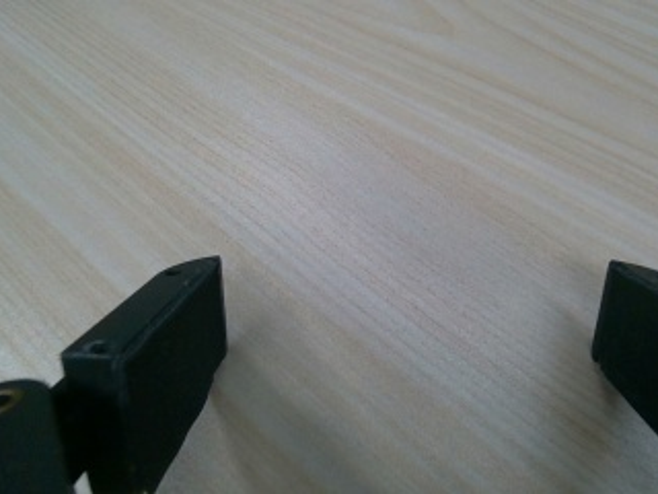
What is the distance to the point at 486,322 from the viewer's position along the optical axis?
0.340 ft

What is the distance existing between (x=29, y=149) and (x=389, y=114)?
0.108 m

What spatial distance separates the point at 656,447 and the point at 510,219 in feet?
0.199

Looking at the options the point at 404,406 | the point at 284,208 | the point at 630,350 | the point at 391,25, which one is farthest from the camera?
the point at 391,25

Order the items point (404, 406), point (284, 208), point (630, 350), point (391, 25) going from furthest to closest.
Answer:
point (391, 25) > point (284, 208) > point (404, 406) > point (630, 350)

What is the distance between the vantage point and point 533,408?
3.69 inches

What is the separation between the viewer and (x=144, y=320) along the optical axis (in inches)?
2.60

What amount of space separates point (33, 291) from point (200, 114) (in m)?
0.066

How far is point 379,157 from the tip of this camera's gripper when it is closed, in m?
0.037

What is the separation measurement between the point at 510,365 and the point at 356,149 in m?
0.072

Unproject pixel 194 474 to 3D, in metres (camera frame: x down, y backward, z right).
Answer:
(0.047, -0.094, -0.027)

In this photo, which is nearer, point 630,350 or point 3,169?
point 630,350

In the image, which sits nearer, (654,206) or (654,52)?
(654,206)

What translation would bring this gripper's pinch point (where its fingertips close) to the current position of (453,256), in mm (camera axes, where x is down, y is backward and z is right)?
(-4, -1, 14)

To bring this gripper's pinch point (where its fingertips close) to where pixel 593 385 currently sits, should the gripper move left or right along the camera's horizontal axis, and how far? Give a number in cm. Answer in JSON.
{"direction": "right", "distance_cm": 4.1}

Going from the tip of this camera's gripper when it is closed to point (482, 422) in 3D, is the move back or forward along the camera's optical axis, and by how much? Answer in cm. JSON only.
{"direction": "back", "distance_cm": 1.8}

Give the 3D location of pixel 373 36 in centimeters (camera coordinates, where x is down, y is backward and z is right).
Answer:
(-7.3, -15.3, 1.5)

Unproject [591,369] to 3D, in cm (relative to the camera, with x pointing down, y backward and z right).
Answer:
(2.8, -9.7, 6.0)

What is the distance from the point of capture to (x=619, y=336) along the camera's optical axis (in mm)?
76

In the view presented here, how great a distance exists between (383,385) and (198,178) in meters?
0.076

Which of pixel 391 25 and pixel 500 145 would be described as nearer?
pixel 500 145

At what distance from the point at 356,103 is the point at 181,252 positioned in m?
0.068

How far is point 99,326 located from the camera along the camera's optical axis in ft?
0.214

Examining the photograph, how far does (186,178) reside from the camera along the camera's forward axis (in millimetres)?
130

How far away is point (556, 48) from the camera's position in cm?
14.5

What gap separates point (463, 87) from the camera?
0.139m

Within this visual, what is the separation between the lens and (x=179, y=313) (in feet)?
0.236
